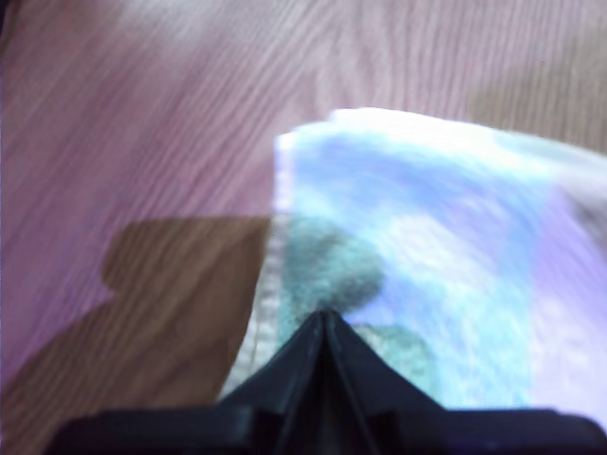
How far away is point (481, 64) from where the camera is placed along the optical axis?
0.536 feet

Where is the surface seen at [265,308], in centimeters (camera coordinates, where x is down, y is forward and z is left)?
(2.5, 14.0, 1.5)

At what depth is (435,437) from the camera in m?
0.053

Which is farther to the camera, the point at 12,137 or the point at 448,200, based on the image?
the point at 12,137

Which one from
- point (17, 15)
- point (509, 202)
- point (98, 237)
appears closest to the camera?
point (509, 202)

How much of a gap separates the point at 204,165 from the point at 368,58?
3.03 inches

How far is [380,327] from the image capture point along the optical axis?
0.133 meters

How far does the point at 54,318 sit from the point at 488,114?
0.170 m

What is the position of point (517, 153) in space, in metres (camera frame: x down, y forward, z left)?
(-0.027, 0.146, -0.070)

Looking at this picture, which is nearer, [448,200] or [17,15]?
[448,200]

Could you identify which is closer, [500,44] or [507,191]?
[507,191]

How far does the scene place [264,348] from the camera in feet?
0.449

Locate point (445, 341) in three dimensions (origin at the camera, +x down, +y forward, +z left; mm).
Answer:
(33, 130, -41)

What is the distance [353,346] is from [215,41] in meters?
0.143

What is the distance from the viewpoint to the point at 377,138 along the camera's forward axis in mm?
150

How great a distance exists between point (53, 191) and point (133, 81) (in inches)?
2.16

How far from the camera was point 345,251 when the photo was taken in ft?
0.464

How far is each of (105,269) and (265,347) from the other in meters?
0.065

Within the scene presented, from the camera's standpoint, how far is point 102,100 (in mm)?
179

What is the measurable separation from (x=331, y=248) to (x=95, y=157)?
10.2 centimetres

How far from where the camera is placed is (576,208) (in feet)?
0.445

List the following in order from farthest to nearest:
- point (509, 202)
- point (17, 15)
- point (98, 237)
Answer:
1. point (17, 15)
2. point (98, 237)
3. point (509, 202)

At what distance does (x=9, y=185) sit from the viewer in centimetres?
17.1
